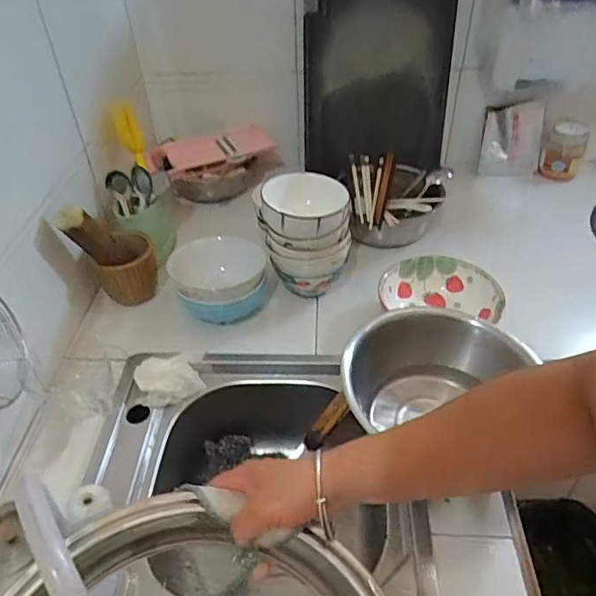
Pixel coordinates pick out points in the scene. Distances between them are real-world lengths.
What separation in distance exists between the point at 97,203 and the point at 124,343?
26.3cm

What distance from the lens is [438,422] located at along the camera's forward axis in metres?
0.418

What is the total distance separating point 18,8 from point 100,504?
2.170 ft

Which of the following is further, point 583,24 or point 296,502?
point 583,24

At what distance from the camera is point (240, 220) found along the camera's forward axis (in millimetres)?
1103

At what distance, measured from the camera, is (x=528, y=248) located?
1103mm

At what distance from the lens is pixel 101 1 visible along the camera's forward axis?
3.093 feet

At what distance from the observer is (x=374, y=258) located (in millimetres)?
944

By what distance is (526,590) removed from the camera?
525mm

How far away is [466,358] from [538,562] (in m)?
0.650

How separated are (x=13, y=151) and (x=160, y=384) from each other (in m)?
0.489

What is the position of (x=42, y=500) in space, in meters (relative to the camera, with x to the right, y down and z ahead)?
(-0.170, 0.135, 0.352)

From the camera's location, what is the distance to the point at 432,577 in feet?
1.755

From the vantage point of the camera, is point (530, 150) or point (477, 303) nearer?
point (477, 303)

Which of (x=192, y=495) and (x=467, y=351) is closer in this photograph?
(x=192, y=495)

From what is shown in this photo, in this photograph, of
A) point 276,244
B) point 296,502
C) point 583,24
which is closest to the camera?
point 296,502

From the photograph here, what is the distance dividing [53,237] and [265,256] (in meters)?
0.300

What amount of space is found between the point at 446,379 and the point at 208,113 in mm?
794

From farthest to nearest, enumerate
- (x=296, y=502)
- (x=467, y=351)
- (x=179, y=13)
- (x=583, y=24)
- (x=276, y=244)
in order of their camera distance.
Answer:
(x=179, y=13)
(x=583, y=24)
(x=276, y=244)
(x=467, y=351)
(x=296, y=502)

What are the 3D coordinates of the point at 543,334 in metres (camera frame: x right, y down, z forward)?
(0.520, 0.077, 1.121)

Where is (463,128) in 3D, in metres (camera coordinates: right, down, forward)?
(0.352, -0.361, 1.121)

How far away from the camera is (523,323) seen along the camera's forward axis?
3.701ft

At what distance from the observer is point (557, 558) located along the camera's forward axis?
1.065 m
